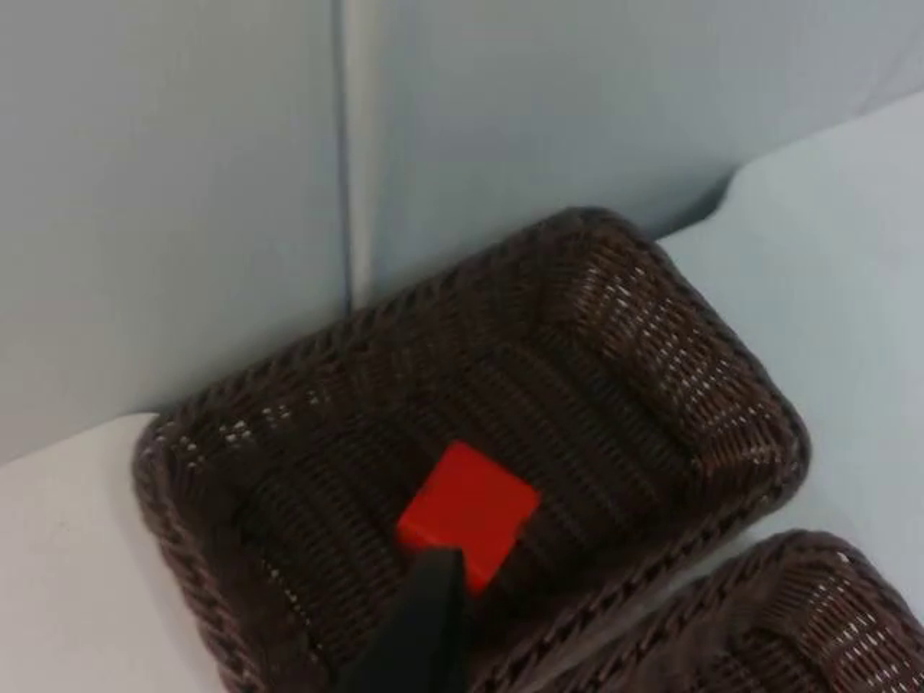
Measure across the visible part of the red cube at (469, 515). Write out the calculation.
Actual span ~ 5.0 cm
Endpoints: (423, 484), (513, 546)
Span in pixels = sqrt((513 - 423)**2 + (546 - 484)**2) = 109 px
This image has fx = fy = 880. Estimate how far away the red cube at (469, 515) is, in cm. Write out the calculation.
Depth = focal length * actual span / span in pixels = 880 * 5.0 / 109 = 40.4 cm
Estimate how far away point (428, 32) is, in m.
0.349
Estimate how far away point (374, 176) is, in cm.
41.0
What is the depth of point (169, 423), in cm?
40.9
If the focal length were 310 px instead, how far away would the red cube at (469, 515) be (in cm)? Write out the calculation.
Depth = focal length * actual span / span in pixels = 310 * 5.0 / 109 = 14.2 cm
